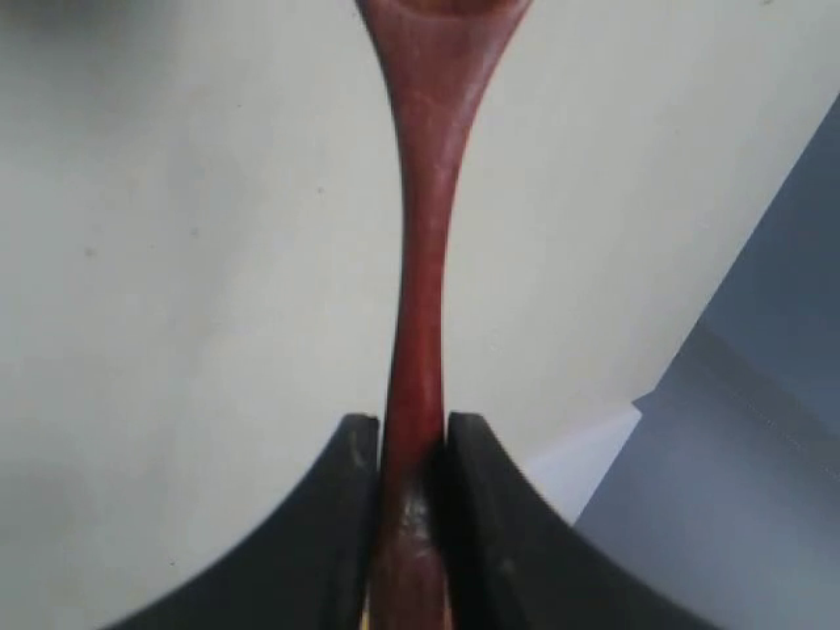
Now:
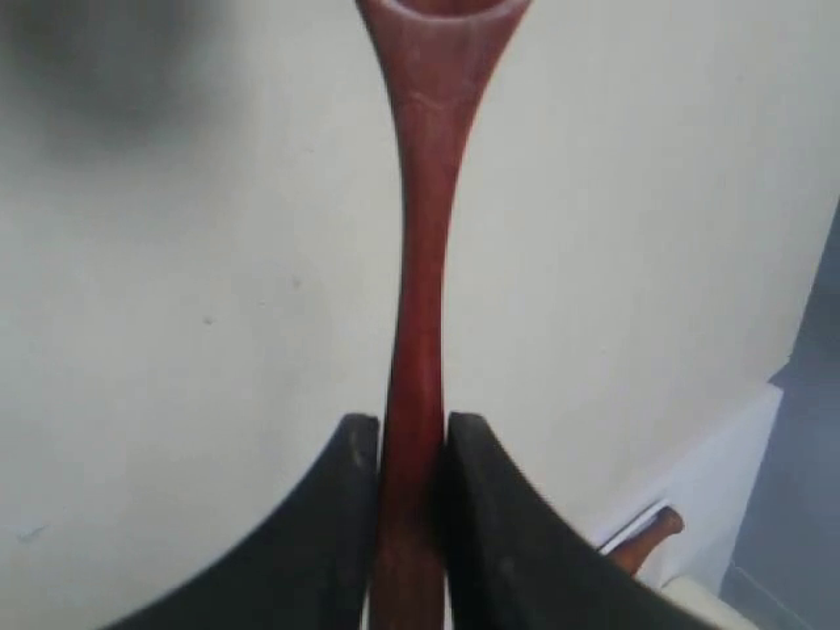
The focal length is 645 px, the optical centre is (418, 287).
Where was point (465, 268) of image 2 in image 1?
[373, 251]
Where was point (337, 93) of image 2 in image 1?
[277, 53]
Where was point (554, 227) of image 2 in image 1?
[470, 230]
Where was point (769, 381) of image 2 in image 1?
[632, 402]
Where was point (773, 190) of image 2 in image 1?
[681, 236]
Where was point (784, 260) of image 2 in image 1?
[674, 299]
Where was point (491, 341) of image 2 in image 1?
[383, 324]
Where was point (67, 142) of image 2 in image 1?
out of view
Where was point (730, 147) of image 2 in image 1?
[652, 189]
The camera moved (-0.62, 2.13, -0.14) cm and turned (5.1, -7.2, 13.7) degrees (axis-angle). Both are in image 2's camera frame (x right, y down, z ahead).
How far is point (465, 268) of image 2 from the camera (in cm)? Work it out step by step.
Same point in image 1: (373, 251)
Lens distortion: small
With the camera's turn undone = (373, 251) rotated by (-5.1, 7.2, -13.7) degrees = (453, 310)
Parallax in y = 310 − 268 = 42 px
Pixels from centre = 310 − 287 = 23 px
Depth = (focal length × move down − pixels from centre × move ahead) / parallax = (645 × 2.13 − 23 × (-0.14)) / 42 = (1373.85 − (-3.22)) / 42 = 1377.07 / 42 = 32.8 cm
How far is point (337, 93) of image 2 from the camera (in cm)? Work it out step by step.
Same point in image 1: (277, 53)
Lens distortion: small
With the camera's turn undone = (277, 53) rotated by (-5.1, 7.2, -13.7) degrees = (320, 149)
Parallax in y = 149 − 93 = 56 px
Pixels from centre = 149 − 287 = -138 px
Depth = (focal length × move down − pixels from centre × move ahead) / parallax = (645 × 2.13 − (-138) × (-0.14)) / 56 = (1373.85 − 19.32) / 56 = 1354.53 / 56 = 24.2 cm
